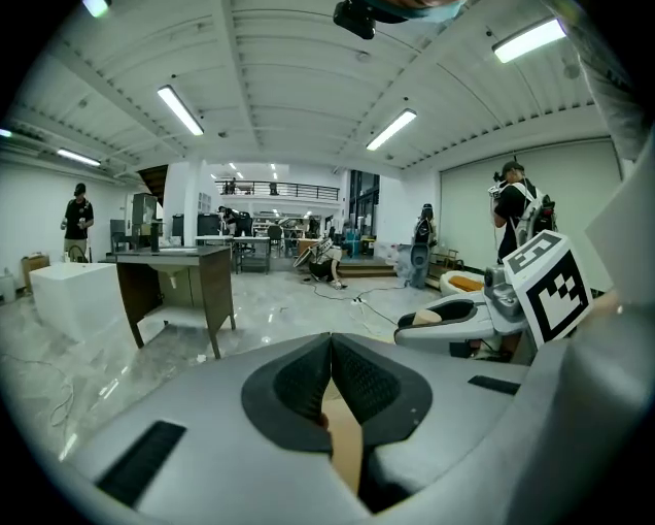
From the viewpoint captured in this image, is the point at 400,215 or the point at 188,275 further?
the point at 400,215

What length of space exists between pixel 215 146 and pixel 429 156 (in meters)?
5.005

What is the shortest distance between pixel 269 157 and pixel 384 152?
2751mm

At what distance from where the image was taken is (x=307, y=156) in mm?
3305

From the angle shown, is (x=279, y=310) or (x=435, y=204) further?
(x=435, y=204)

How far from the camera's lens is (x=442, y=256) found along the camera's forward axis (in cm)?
287.5

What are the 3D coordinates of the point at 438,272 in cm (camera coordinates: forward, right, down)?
(285.0, 233.3, 22.3)

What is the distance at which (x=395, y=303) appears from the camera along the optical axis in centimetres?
212.1

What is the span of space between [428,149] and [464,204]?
1449mm

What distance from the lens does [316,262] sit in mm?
2920

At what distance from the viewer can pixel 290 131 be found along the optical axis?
8.106 ft

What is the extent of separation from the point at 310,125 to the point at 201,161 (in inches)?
108.12

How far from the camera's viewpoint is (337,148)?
3083 millimetres

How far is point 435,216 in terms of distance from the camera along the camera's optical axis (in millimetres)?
3091

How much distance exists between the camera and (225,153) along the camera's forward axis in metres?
2.774

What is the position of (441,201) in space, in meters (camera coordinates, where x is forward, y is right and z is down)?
(3.026, 2.690, -1.437)

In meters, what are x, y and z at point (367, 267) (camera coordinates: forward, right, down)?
(3.634, 0.950, 0.125)

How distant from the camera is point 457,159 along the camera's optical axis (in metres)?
2.230

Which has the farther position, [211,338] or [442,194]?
[442,194]

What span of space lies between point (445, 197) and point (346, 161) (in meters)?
2.552

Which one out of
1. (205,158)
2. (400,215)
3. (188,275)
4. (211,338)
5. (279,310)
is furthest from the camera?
(400,215)

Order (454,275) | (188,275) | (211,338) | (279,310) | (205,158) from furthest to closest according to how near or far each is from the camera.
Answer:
(205,158) → (454,275) → (279,310) → (188,275) → (211,338)

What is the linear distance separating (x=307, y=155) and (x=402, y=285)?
3685 mm
